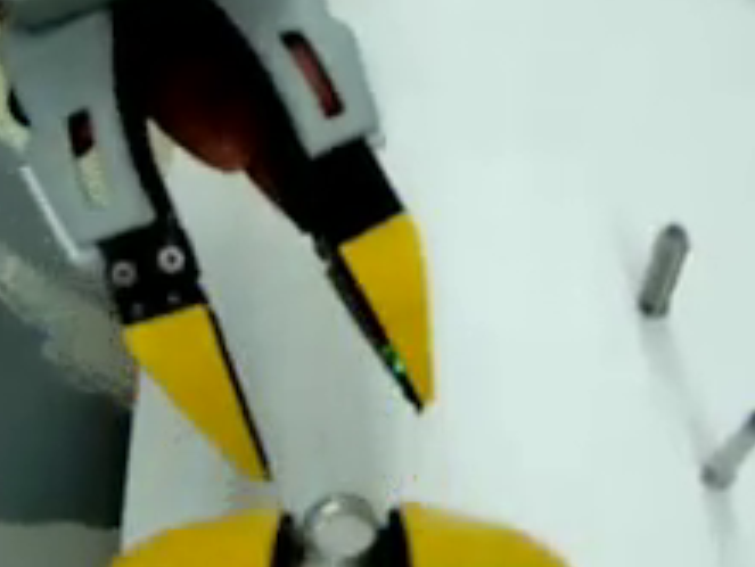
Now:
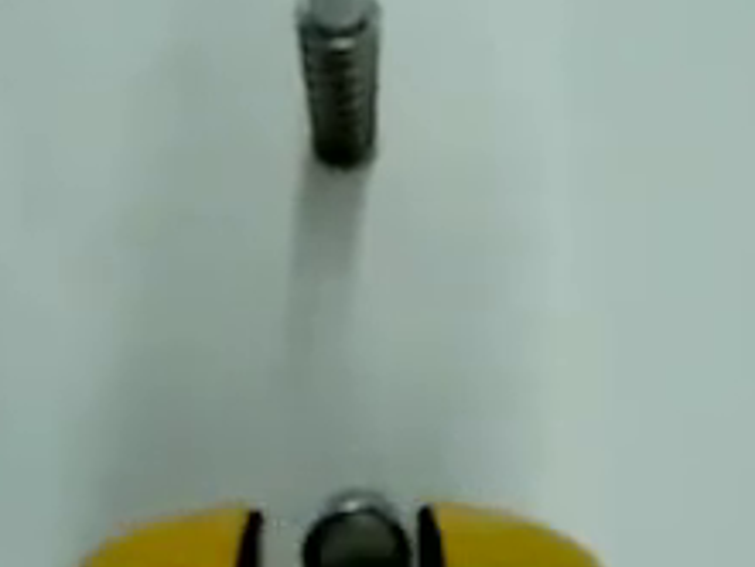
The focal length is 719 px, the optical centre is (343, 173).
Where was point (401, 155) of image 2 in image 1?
[679, 301]
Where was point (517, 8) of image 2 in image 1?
[706, 217]
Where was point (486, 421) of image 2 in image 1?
out of view
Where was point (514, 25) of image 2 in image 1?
[707, 226]
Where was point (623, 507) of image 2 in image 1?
out of view
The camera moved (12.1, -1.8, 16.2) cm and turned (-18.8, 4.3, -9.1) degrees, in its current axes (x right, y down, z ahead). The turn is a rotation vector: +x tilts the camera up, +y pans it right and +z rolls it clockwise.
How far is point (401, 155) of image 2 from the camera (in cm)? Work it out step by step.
Match in image 1: (679, 301)
Lens distortion: too large to triangulate
Depth ≈ 17.4 cm
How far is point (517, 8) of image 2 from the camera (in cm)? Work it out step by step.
Match in image 1: (706, 217)
Lens distortion: too large to triangulate
Depth ≈ 19.2 cm
